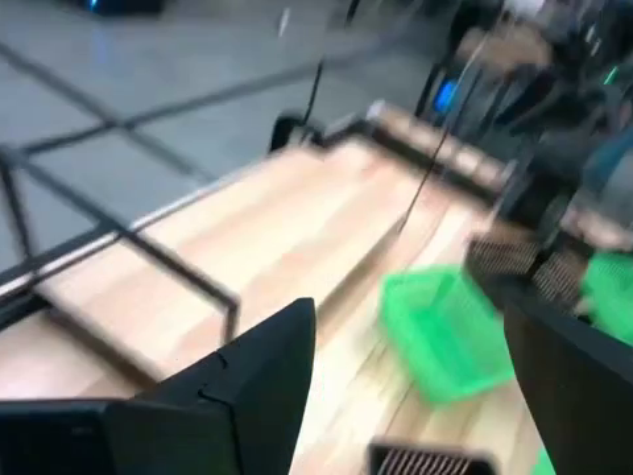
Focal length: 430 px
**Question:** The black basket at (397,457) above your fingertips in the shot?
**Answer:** no

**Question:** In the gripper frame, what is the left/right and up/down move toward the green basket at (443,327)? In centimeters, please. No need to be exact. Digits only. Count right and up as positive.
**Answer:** [8, -23]

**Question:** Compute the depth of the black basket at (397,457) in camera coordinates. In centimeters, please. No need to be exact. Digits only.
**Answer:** 35

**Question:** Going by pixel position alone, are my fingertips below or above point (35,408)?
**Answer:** above

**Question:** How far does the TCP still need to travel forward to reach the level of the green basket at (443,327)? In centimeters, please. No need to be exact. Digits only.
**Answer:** 37

